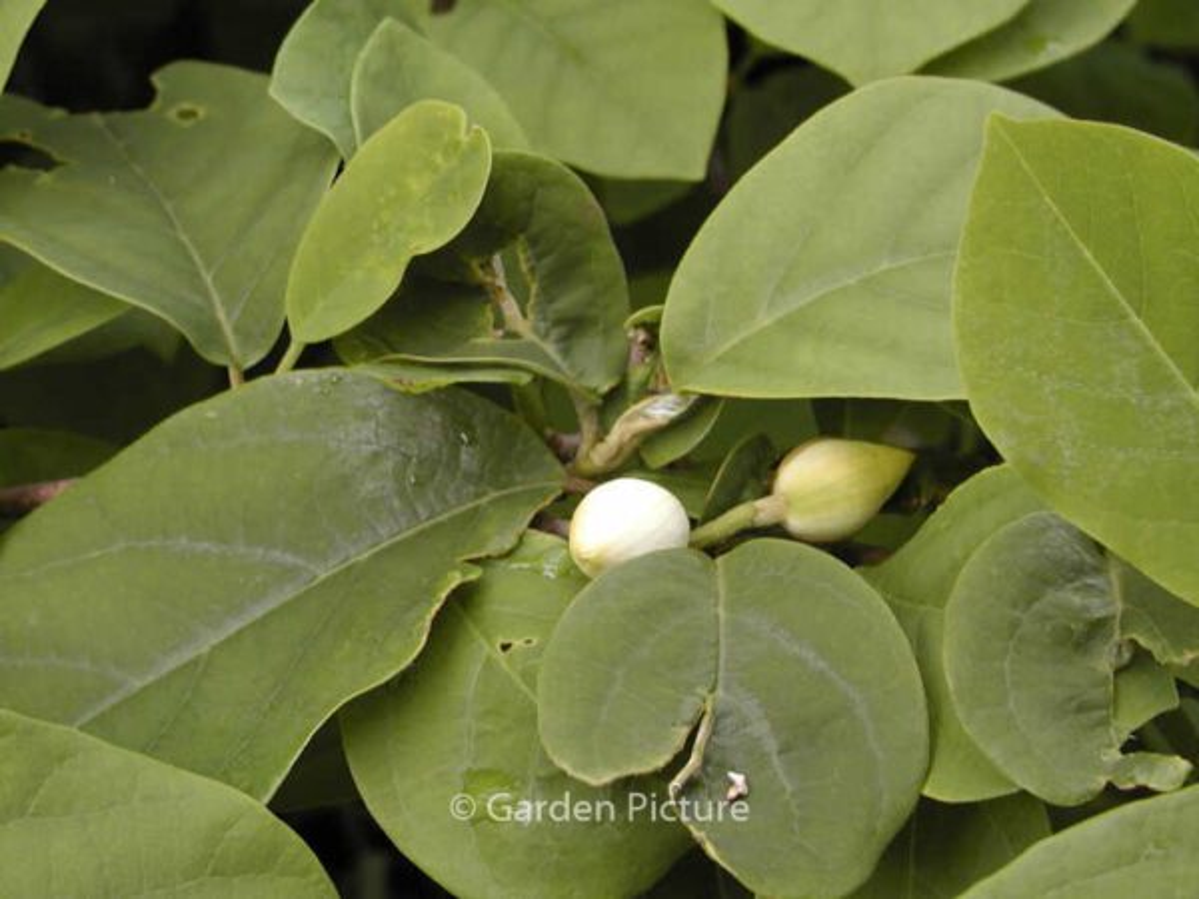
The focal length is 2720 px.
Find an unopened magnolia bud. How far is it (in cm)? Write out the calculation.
Location: (836, 486)
Edge pixels: (780, 510), (912, 454)
Size in pixels = √((912 - 780)² + (510 - 454)²) = 143 px
Actual size ≈ 3.1 cm
Depth = focal length · actual size / size in pixels = 2720 · 3.1 / 143 = 59.0 cm
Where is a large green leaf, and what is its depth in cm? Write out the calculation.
Location: (838, 254)
Edge pixels: (714, 390), (986, 86)
Size in pixels = √((986 - 714)² + (390 - 86)²) = 408 px
Actual size ≈ 8.8 cm
Depth = focal length · actual size / size in pixels = 2720 · 8.8 / 408 = 58.7 cm
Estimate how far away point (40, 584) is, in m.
0.583
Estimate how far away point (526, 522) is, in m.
0.588
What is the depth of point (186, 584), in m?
0.576
